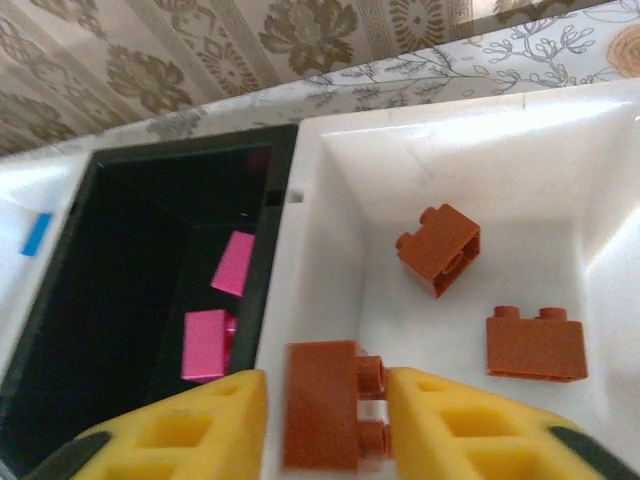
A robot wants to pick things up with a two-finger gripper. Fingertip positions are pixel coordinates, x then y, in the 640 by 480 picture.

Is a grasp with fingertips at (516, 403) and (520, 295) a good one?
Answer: Yes

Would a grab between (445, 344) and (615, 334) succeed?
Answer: No

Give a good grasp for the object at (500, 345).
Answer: [[521, 295], [529, 401]]

